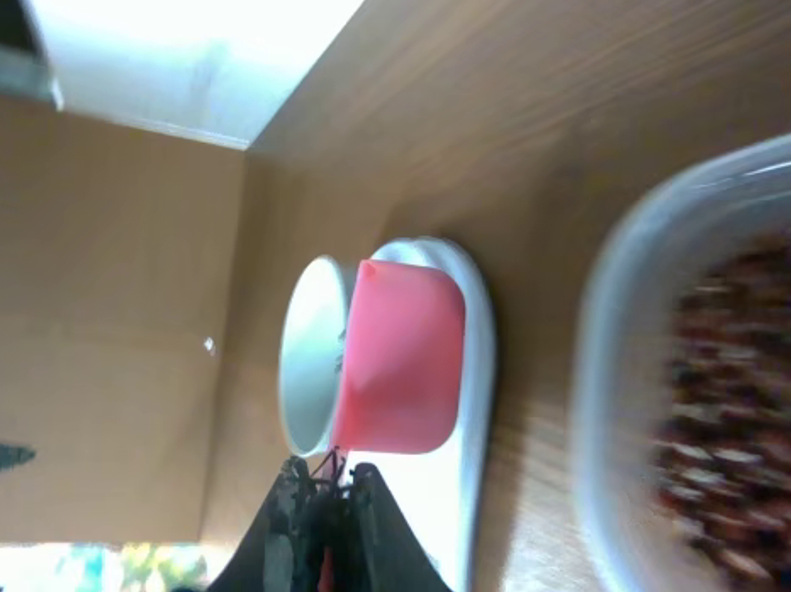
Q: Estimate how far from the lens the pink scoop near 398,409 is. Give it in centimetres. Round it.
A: Approx. 11 centimetres
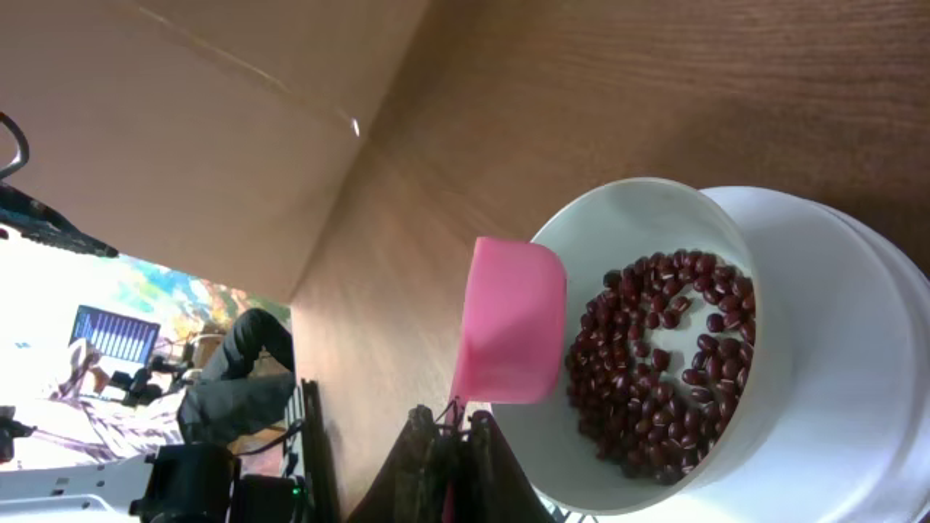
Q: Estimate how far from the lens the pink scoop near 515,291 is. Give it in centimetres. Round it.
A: Approx. 12 centimetres
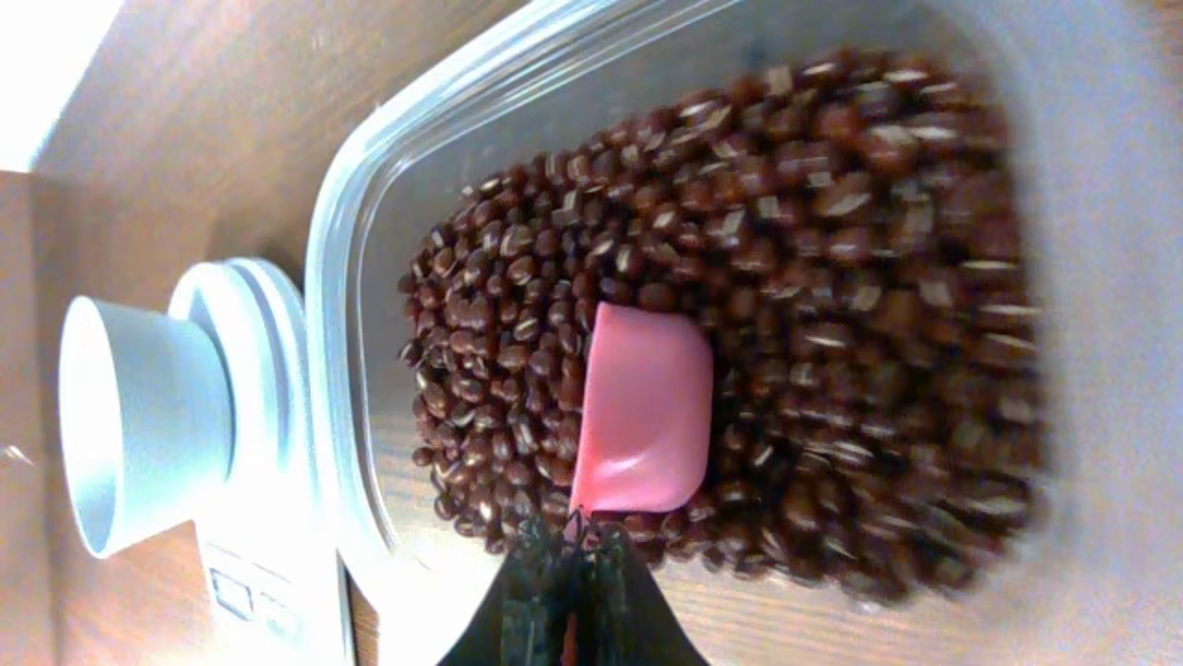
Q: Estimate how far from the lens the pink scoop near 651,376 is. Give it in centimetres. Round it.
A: Approx. 11 centimetres
